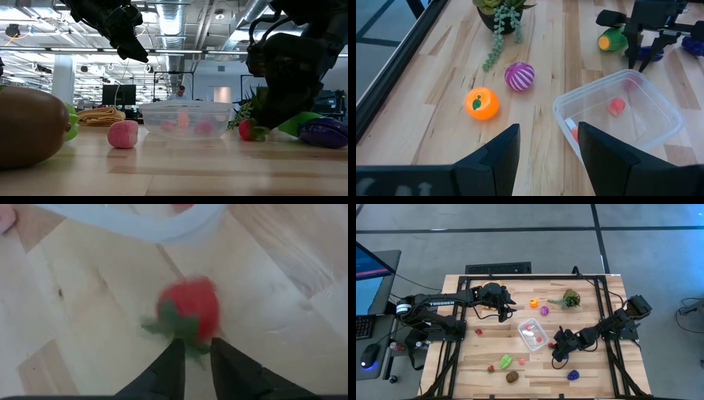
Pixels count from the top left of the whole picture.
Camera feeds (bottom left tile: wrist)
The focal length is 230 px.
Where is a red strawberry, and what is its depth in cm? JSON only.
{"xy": [190, 309], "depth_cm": 11.8}
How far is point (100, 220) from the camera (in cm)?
9.4
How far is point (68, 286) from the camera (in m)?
0.160
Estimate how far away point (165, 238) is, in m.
0.084
